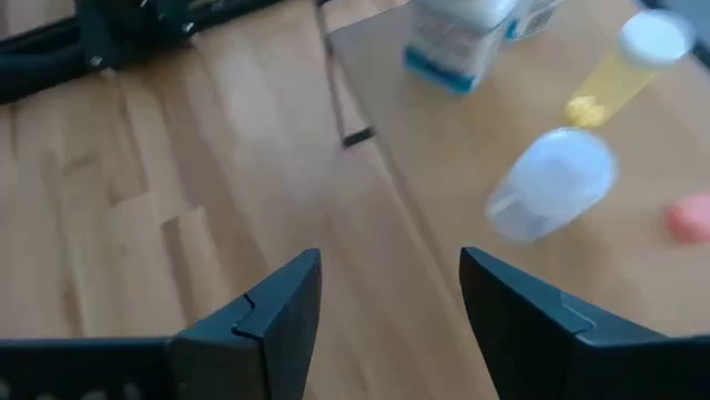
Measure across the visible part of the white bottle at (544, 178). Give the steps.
Real size ≈ 3.3 cm
Edges: (525, 152), (574, 218)
Size in pixels = √((574 − 525)² + (218 − 152)²) = 82 px
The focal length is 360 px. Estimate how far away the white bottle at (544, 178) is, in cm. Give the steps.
Distance from the camera = focal length × real size ÷ size in pixels = 360 × 3.3 ÷ 82 = 14.5 cm
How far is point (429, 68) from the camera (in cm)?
21.3
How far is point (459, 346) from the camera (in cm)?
30.7
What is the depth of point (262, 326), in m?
0.061
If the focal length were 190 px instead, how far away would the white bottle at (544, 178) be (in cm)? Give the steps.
Distance from the camera = focal length × real size ÷ size in pixels = 190 × 3.3 ÷ 82 = 7.6 cm
